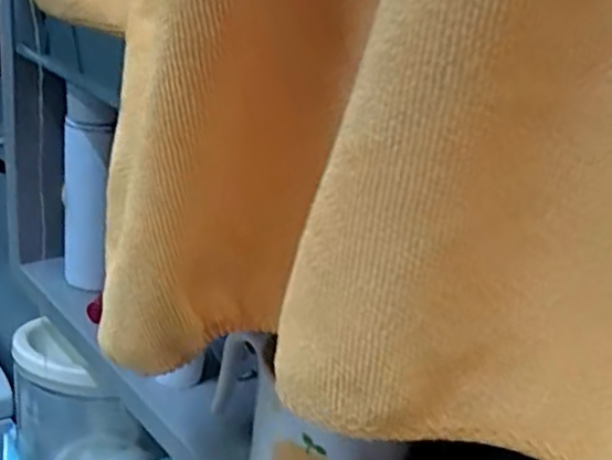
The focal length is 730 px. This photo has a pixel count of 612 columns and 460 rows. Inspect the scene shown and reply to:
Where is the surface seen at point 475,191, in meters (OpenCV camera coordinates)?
(0.037, -0.007, 0.174)

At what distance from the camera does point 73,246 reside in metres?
0.489

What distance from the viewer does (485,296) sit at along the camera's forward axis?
0.184 m

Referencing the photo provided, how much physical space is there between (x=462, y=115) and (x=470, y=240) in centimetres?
2.9

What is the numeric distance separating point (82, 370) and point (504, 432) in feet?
1.129

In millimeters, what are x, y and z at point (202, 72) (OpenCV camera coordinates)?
(-29, -42, 204)

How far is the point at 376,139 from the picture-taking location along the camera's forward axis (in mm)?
174

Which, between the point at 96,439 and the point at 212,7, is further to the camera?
the point at 96,439

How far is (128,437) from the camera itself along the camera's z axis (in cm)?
57.2

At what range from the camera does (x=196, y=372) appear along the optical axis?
40.4 cm

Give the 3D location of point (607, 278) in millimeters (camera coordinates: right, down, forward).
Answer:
(68, 12, 182)

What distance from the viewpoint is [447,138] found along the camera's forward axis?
17.0 centimetres

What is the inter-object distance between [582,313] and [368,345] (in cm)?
5.0

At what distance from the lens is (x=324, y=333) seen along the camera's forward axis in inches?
7.60

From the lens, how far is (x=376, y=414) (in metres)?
0.195

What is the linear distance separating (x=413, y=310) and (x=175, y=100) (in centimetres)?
8.7

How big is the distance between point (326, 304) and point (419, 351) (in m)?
0.026

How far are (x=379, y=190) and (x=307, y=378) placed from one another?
0.185ft

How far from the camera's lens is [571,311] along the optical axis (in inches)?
7.33

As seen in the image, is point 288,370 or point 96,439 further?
point 96,439
